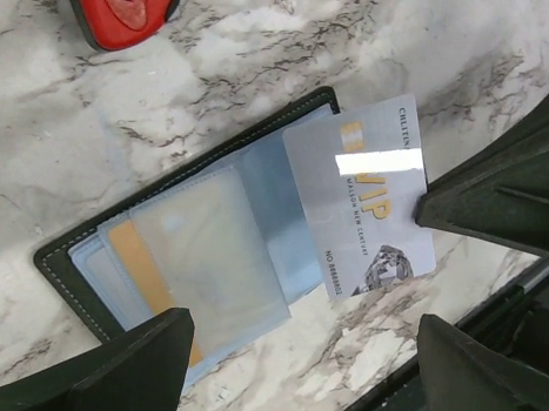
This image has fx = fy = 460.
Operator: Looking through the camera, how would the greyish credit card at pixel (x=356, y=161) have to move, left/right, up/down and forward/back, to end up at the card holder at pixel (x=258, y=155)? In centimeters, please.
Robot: Left: 4.4 cm / up: 1.1 cm / forward: 3.4 cm
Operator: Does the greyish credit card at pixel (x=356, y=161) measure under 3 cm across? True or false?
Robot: False
